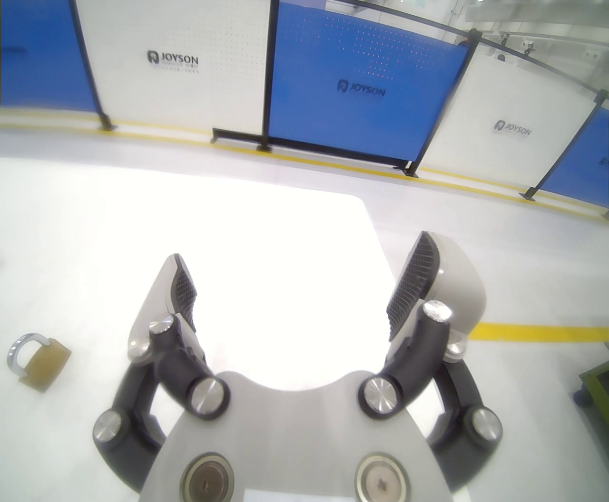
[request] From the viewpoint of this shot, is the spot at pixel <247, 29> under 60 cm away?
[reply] no
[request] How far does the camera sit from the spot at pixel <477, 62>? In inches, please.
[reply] Close to 63 in.
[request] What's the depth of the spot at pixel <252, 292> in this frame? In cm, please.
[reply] 32 cm from the camera.
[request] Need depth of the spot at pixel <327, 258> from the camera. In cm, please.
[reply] Estimated at 39 cm.
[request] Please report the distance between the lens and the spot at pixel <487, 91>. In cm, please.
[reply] It's roughly 171 cm from the lens.
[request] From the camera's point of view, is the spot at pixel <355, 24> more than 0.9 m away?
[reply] yes
